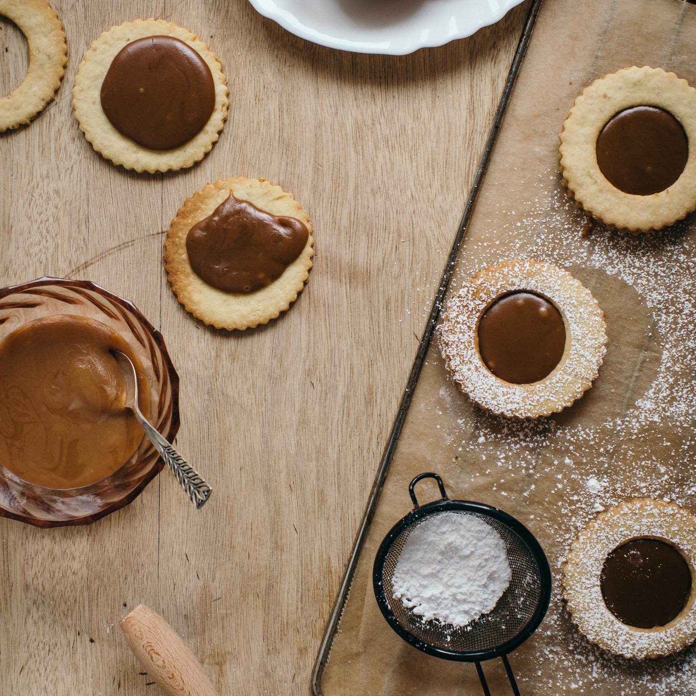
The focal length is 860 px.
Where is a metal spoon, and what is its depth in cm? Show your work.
Pixel: (159, 440)
Edge pixels: (109, 349), (202, 505)
Size in the image = sqrt((202 - 109)^2 + (505 - 349)^2) = 182 px
Physical size: about 7.4 cm
Distance from the camera = focal length * physical size / size in the image = 860 * 7.4 / 182 = 35.0 cm
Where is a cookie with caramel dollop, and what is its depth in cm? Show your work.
Pixel: (151, 96)
Edge pixels: (86, 50), (214, 142)
Size in the image = sqrt((214 - 86)^2 + (142 - 50)^2) = 158 px
Physical size: about 7.0 cm
Distance from the camera = focal length * physical size / size in the image = 860 * 7.0 / 158 = 38.1 cm
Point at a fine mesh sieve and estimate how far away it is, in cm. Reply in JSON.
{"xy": [481, 630], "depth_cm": 36.4}
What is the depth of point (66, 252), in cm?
39.1
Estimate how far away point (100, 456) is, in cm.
34.0
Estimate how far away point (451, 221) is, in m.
0.384
